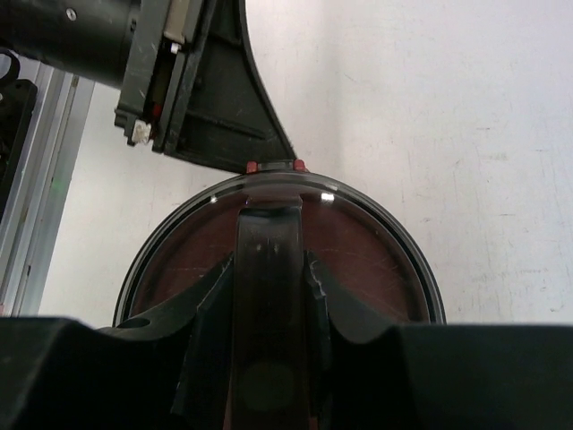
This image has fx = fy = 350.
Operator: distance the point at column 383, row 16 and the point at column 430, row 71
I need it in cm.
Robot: 8.7
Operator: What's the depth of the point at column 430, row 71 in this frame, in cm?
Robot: 36.0
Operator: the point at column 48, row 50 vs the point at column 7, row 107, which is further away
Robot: point at column 7, row 107
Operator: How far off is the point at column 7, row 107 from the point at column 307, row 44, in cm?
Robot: 33.1
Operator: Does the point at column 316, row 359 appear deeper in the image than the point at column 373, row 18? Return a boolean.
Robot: False
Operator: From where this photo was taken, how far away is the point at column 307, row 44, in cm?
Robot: 38.1
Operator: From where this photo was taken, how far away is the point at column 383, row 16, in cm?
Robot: 38.6
